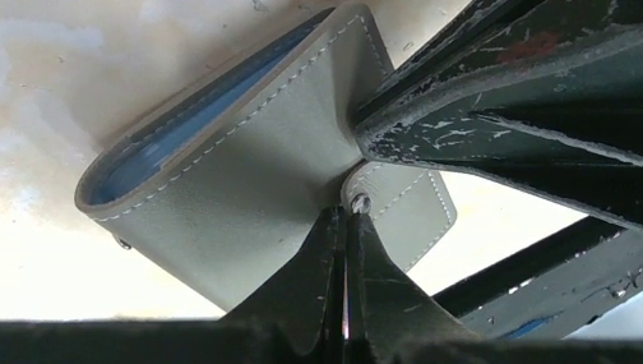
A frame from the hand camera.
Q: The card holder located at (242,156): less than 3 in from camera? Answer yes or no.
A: No
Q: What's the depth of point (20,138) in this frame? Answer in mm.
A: 120 mm
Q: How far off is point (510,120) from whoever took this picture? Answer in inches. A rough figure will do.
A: 4 in
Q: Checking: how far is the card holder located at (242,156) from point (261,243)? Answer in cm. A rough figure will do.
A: 3 cm
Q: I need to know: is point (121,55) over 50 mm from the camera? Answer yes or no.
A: Yes
